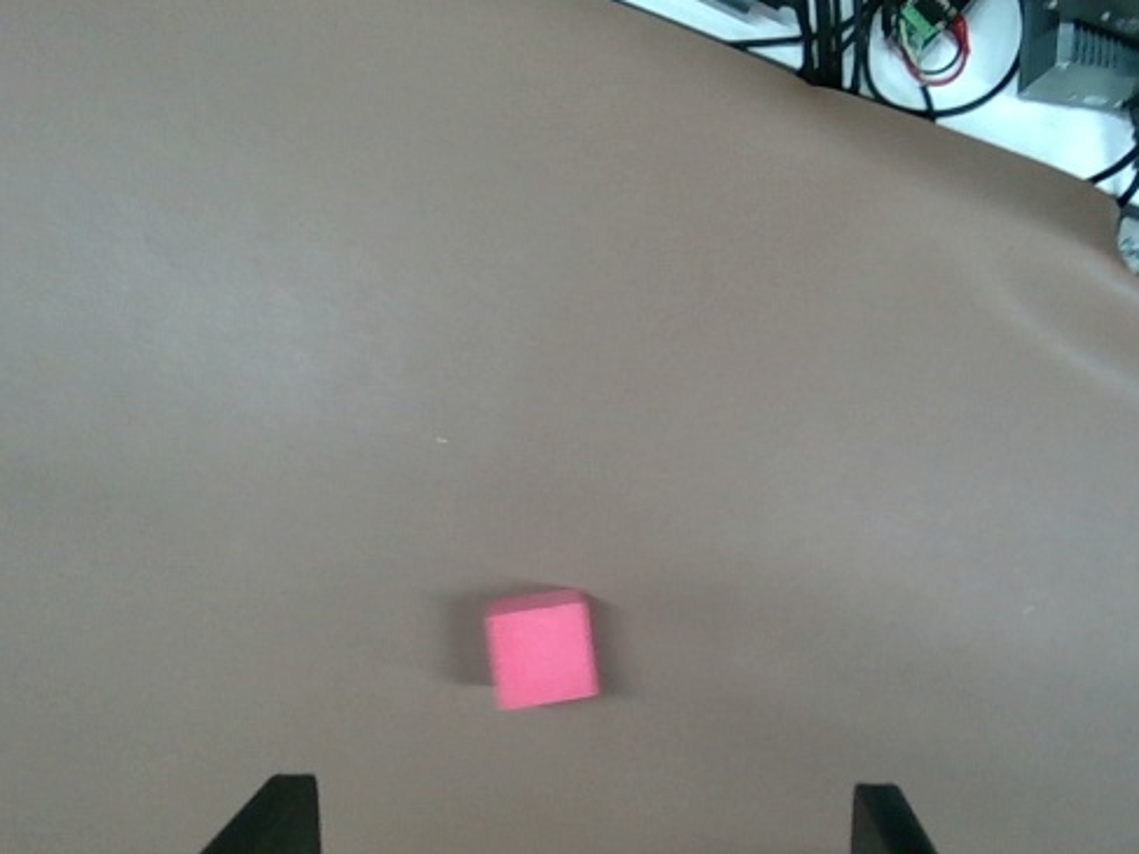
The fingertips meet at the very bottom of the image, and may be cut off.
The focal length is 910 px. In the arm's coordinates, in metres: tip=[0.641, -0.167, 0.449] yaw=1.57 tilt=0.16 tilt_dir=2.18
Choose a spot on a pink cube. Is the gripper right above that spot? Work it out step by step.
Pink cube: pixel (539, 637)
Spot straight below the gripper: (544, 584)
Gap right in the image ≈ -0.005 m
Gap up in the image ≈ -0.026 m
Image right, in the arm's axes = (cos(yaw), sin(yaw)) = (cos(1.57), sin(1.57)) = (0.001, 1.000)
Image up, in the arm's axes = (-sin(yaw), cos(yaw)) = (-1.000, 0.001)
Move = gap right · image right + gap up · image up = -0.005 · (0.001, 1.000) + (-0.026) · (-1.000, 0.001) = (0.026, -0.005) m
New position = tip + move = (0.641, -0.167) + (0.026, -0.005) = (0.667, -0.172) m
Length of the move = √(0.026² + (-0.005)²) = 0.026 m
Lined up (within 0.02 m)? 0.026 ≥ 0.02, so no
